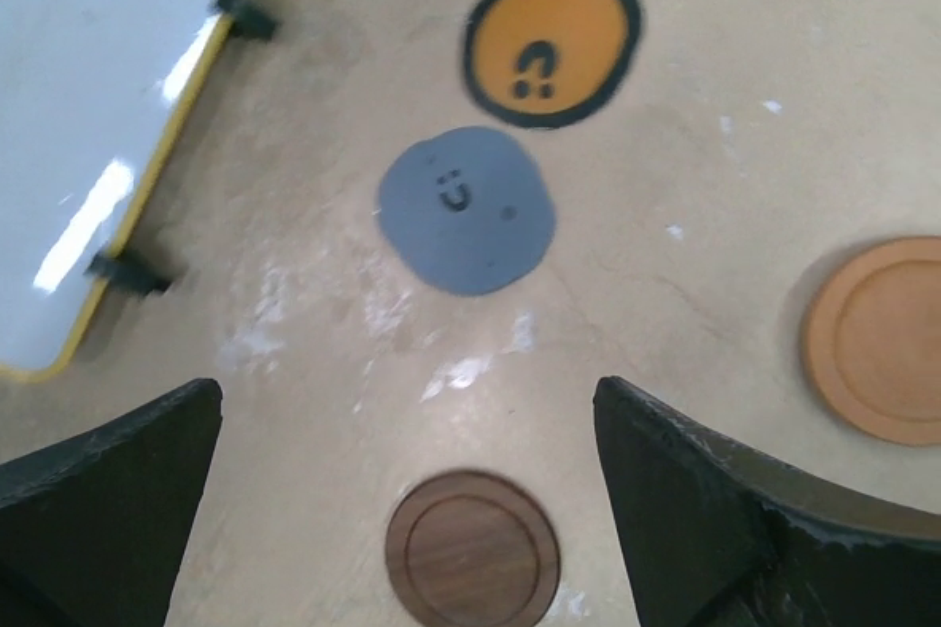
Query: If the left and right halves of the photo were swapped, would the tan-orange wooden coaster at [871, 331] end up in the right half?
Result: No
Query: To centre the tan-orange wooden coaster at [871, 331] by extending the frame, which side should I extend, left or right?
Result: Right
Query: For the longest reach from an image edge to the small whiteboard at [73, 34], should the arm enter from the left or right edge?
Result: Right
Query: Taking max over x of the image's centre point and the small whiteboard at [73, 34], which would be picked, the centre or the object?
Result: The centre
